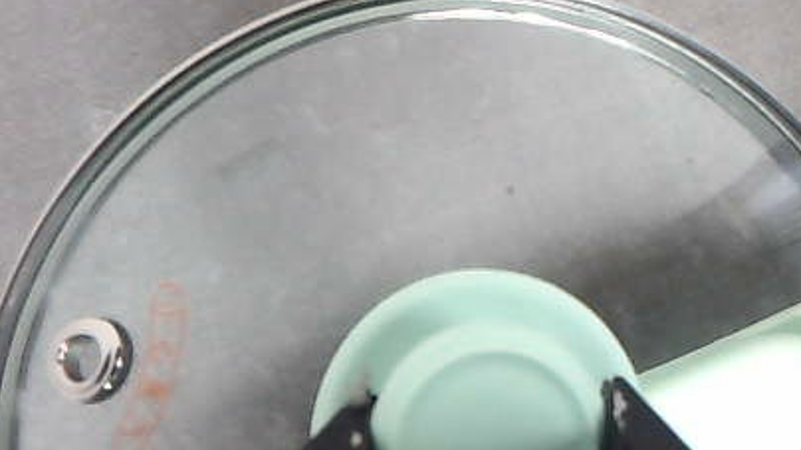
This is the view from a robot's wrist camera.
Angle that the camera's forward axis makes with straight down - 11°
